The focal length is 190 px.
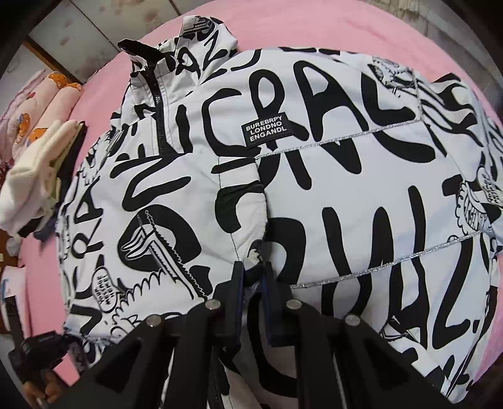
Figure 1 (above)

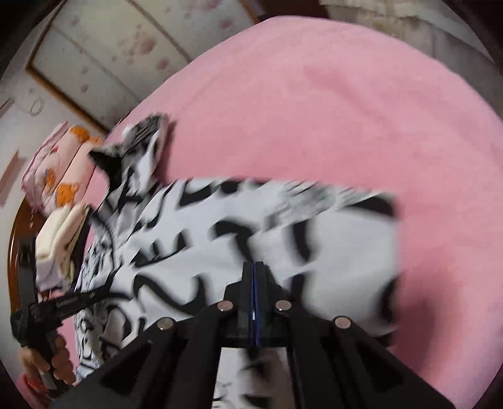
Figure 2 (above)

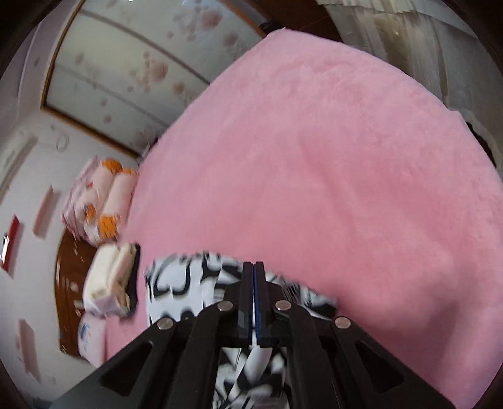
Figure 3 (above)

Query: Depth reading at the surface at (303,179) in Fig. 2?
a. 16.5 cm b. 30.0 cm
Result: a
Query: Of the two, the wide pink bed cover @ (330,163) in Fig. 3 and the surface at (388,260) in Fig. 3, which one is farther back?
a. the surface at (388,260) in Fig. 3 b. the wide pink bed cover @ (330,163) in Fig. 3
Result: b
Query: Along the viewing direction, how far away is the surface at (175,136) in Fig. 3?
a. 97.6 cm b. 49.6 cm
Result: a
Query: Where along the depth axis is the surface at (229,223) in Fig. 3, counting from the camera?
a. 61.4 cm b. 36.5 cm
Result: b
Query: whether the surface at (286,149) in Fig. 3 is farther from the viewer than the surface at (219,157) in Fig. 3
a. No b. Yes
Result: a
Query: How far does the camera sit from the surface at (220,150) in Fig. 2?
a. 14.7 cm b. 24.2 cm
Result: b
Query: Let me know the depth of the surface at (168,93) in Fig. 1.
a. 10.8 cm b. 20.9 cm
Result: b
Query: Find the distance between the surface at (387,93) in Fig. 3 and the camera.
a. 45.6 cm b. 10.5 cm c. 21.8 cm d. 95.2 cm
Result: c
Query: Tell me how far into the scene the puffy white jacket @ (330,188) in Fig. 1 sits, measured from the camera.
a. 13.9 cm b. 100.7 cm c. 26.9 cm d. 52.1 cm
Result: a
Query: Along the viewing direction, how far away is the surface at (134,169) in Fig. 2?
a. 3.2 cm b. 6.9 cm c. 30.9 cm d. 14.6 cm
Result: c
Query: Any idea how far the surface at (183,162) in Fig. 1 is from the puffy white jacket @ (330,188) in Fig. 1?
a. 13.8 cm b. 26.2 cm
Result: a
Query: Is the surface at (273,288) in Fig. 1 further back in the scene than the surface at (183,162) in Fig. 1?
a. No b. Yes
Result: a
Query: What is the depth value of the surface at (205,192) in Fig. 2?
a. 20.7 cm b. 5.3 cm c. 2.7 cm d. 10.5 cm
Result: a
